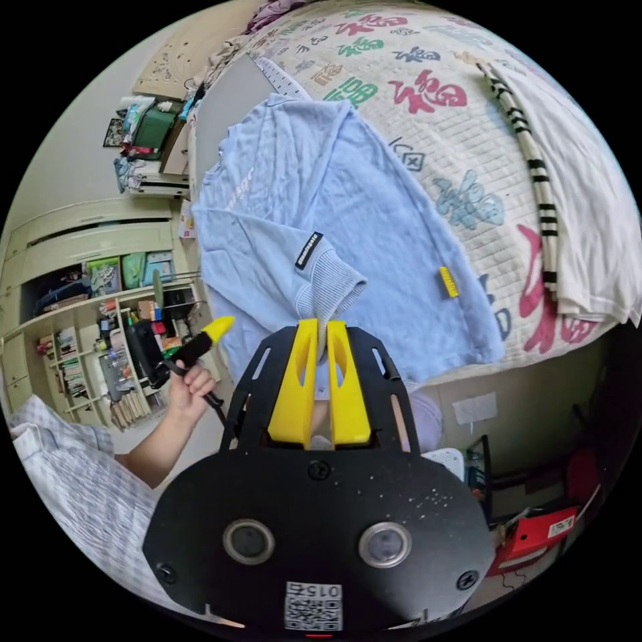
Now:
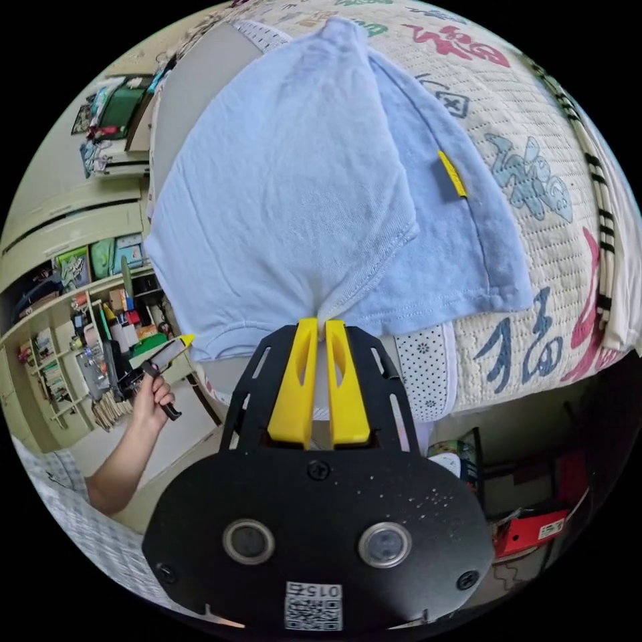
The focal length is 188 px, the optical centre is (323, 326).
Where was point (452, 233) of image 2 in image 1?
[408, 249]
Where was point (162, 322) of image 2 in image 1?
[186, 335]
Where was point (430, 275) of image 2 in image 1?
[396, 275]
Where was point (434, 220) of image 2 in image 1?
[397, 242]
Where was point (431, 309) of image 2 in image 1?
[399, 295]
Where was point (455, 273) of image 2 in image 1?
[412, 272]
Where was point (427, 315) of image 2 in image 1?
[397, 300]
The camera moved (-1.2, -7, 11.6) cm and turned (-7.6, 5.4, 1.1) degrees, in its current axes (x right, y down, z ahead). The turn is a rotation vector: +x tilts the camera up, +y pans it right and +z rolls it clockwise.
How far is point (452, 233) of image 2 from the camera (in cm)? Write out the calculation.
Same point in image 1: (408, 249)
Lens distortion: too large to triangulate
Depth by eye ≈ 13.5 cm
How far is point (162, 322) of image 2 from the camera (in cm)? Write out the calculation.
Same point in image 1: (186, 335)
Lens distortion: too large to triangulate
Depth by eye ≈ 210.7 cm
